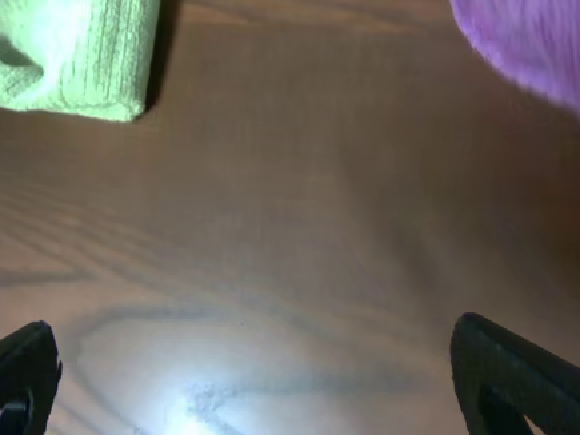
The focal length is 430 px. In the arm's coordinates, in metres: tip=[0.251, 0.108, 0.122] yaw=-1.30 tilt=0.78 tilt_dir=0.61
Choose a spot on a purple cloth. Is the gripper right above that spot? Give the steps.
Purple cloth: at (566, 15)
Going straight down, the gripper lands at: (327, 338)
Error right in the image ≈ 0.102 m
Error up in the image ≈ 0.114 m
Image right, in the arm's axes = (cos(yaw), sin(yaw)) = (cos(-1.30), sin(-1.30)) = (0.267, -0.964)
Image up, in the arm's axes = (-sin(yaw), cos(yaw)) = (0.964, 0.267)
Move = error right · image right + error up · image up = 0.102 · (0.267, -0.964) + 0.114 · (0.964, 0.267) = (0.137, -0.068) m
Goal = tip + move = (0.251, 0.108) + (0.137, -0.068) = (0.388, 0.040) m
Length of the move = √(0.137² + (-0.068)²) = 0.153 m
Lined up (within 0.02 m)? 0.153 ≥ 0.02, so no
